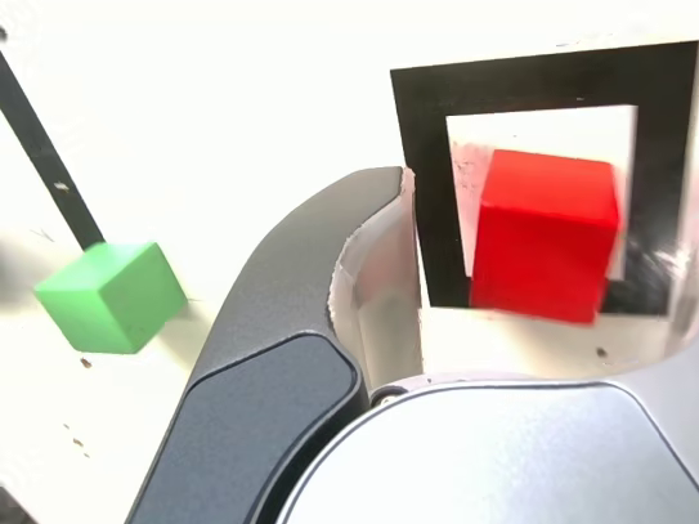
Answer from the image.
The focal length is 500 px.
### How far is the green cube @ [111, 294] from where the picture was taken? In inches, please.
8.8 in.

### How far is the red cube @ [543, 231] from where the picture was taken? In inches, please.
5.8 in.

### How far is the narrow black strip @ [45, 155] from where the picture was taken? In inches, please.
9.4 in.

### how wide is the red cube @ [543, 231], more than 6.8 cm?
No.

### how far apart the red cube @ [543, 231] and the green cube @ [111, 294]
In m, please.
0.192 m.

